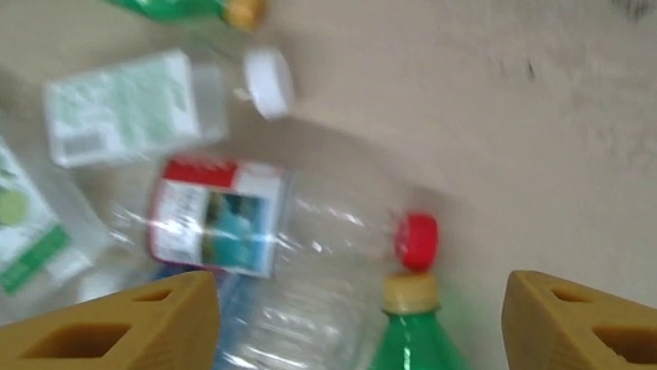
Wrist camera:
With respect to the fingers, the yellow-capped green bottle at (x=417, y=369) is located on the right.
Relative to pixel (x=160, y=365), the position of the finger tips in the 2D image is higher.
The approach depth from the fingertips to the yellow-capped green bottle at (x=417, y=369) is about 94 mm.
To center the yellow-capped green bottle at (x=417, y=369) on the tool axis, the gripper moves 28 mm to the right and 152 mm down.
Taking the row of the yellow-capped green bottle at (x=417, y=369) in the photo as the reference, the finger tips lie above it.
